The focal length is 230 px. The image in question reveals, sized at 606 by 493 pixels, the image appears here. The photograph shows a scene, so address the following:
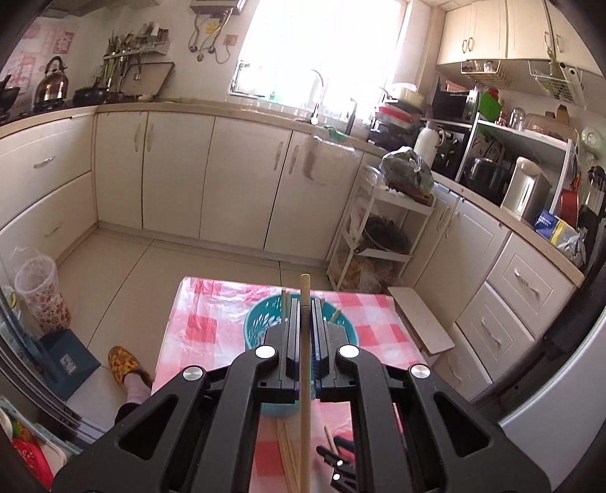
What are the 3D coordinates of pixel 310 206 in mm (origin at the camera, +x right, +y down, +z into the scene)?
(47, -208, 1202)

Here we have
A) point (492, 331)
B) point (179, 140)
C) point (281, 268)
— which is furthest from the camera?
point (281, 268)

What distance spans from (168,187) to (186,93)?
0.766 metres

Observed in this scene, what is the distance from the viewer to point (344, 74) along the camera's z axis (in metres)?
1.328

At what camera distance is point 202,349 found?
0.340 metres

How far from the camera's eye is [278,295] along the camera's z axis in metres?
0.292

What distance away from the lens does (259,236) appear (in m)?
1.268

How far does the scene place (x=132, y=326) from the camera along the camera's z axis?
0.725 metres

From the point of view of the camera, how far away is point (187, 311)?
1.293ft

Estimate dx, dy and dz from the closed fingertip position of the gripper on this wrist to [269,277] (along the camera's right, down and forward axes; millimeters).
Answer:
(-173, 134, 1125)

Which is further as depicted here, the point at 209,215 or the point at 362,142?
the point at 209,215

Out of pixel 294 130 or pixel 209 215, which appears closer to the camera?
pixel 294 130

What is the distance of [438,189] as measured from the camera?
1015mm

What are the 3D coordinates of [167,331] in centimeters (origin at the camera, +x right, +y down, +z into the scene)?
(-23.1, 14.7, 33.7)

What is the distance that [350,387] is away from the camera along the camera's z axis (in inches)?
2.62

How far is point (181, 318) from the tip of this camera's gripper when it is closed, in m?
0.342

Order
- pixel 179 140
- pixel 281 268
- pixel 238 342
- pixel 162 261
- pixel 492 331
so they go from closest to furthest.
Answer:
1. pixel 238 342
2. pixel 492 331
3. pixel 179 140
4. pixel 162 261
5. pixel 281 268

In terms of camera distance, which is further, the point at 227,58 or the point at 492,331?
the point at 227,58

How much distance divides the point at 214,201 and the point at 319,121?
36.40 inches

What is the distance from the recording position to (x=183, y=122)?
35.14 inches

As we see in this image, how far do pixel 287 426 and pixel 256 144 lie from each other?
1.068 metres

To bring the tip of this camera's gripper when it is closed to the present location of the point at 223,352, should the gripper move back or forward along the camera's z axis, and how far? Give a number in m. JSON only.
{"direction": "forward", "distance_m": 0.219}

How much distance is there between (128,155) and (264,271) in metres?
1.008

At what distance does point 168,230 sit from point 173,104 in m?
0.695

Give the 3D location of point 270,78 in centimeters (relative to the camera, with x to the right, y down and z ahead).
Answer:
(-21.2, -116.4, 130.1)

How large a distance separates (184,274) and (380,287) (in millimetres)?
975

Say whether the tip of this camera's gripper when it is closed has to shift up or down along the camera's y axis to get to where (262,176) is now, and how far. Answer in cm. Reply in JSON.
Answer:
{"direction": "up", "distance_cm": 37.5}
